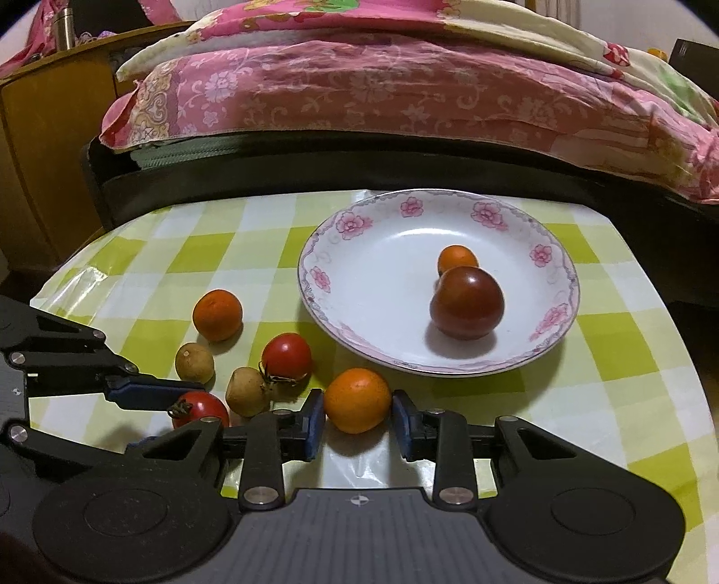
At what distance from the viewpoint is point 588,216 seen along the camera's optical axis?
273mm

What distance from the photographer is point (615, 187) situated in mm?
266

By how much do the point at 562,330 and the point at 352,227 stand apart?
169 millimetres

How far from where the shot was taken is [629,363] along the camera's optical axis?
0.168 meters

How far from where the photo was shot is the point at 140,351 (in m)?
0.206

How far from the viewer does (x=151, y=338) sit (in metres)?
0.215

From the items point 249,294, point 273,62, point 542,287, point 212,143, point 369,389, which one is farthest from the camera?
point 212,143

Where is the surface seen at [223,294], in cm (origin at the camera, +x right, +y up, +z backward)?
(-9.0, 1.5, -20.4)

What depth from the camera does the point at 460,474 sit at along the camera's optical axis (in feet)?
0.210

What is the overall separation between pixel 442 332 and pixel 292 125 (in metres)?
0.256

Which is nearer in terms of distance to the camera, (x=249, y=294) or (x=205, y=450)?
(x=205, y=450)

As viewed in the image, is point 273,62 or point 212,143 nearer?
point 273,62

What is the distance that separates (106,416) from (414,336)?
0.211 m

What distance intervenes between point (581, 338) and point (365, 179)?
0.804 feet

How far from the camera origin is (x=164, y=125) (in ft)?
0.996

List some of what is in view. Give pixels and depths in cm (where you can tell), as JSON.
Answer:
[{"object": "dark tomato", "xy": [466, 301], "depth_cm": 16.9}, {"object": "small orange fruit", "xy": [457, 259]}, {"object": "checked tablecloth", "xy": [620, 360], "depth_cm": 17.1}]

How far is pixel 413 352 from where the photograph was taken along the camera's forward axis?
18.5 cm

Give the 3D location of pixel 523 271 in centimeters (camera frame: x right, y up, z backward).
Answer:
(11.7, 3.3, -21.9)
